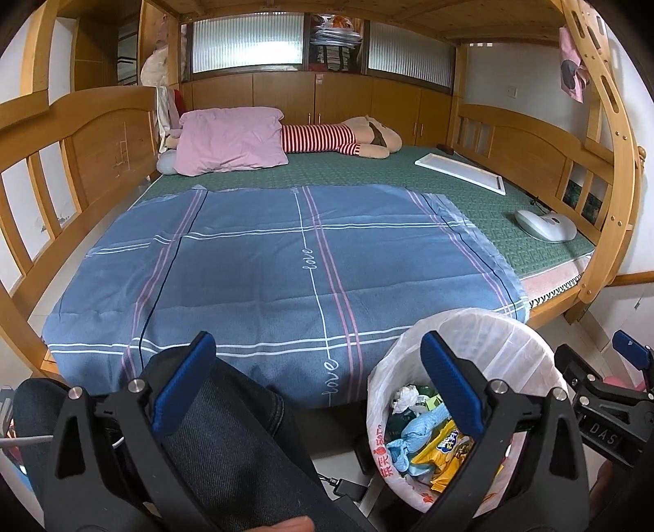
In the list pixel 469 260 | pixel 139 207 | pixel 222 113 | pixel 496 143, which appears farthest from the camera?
pixel 496 143

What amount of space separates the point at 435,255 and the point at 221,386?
49.0 cm

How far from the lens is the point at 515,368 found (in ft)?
0.886

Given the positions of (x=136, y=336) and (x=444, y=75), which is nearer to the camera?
(x=136, y=336)

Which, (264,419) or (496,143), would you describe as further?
(496,143)

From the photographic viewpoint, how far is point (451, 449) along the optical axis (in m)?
0.203

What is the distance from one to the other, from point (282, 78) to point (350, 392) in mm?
1608

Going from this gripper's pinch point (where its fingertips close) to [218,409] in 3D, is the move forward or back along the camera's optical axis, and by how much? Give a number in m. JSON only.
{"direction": "forward", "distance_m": 0.033}

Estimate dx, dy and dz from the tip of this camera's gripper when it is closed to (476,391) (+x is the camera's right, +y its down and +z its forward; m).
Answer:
(0.055, 0.009, -0.065)

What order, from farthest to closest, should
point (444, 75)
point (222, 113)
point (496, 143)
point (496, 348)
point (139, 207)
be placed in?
point (444, 75) > point (496, 143) > point (222, 113) > point (139, 207) > point (496, 348)

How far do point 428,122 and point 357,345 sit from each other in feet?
5.995

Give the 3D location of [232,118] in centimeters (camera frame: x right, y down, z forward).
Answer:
(-40.1, -68.1, 100.5)

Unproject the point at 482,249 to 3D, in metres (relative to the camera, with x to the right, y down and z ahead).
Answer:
(0.421, -0.035, 0.543)

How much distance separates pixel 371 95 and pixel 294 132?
2.272 feet

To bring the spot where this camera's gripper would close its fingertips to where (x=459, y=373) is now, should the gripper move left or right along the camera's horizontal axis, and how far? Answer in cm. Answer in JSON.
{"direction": "right", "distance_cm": 5.3}

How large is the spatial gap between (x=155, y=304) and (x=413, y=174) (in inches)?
41.58

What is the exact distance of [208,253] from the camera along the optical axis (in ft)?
1.623

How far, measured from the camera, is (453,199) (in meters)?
0.805

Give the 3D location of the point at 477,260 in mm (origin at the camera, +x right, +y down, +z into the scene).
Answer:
(376, -6, 507)

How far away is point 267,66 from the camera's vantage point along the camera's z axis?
1.206 metres

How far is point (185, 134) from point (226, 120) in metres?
0.213

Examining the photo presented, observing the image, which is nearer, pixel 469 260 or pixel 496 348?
pixel 496 348

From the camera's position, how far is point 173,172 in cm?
94.2

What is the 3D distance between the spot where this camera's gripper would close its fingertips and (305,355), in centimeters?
22.1

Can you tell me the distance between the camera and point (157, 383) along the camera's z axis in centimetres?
6.5

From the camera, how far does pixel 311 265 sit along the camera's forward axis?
476 millimetres

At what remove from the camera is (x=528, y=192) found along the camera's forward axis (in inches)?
39.95
